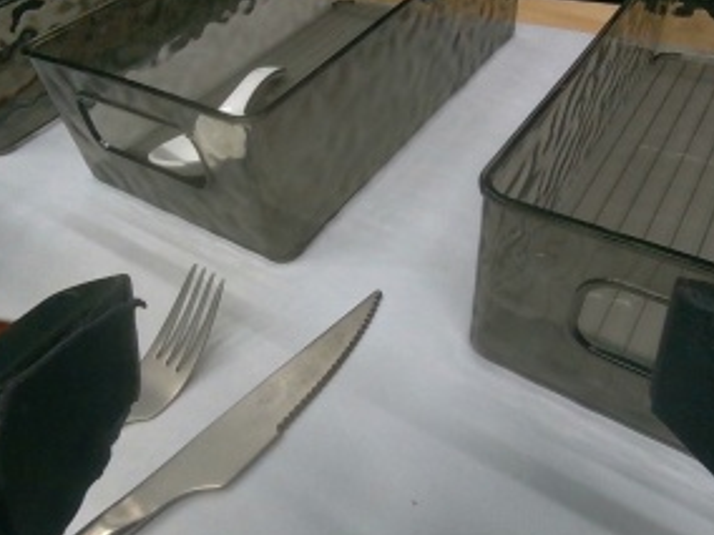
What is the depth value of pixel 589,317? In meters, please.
Approximately 0.16 meters.
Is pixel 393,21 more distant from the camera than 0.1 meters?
yes
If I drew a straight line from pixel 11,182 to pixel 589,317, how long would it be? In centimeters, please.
32 centimeters
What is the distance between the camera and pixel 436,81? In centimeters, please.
About 30 centimeters from the camera.
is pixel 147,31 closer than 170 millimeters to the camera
no
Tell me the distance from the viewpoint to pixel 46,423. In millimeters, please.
It's 64 millimeters away.
